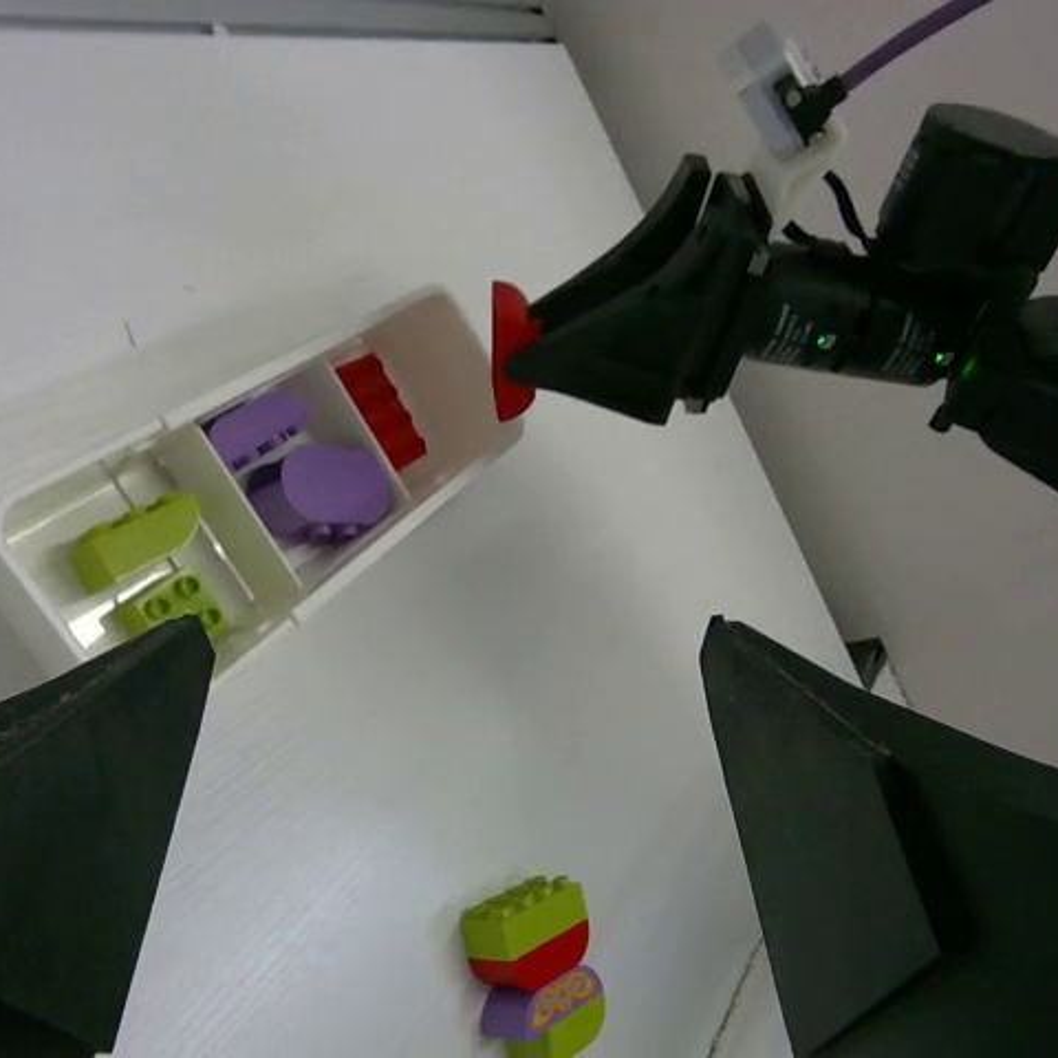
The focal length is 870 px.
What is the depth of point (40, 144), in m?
0.392
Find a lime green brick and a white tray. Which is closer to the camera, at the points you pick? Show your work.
Lime green brick: pixel (538, 909), depth ≈ 44.5 cm
White tray: pixel (265, 583), depth ≈ 39.0 cm
Comparison: 39.0 < 44.5
Closer: white tray
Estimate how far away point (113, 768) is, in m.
0.113
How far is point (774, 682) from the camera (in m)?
0.112
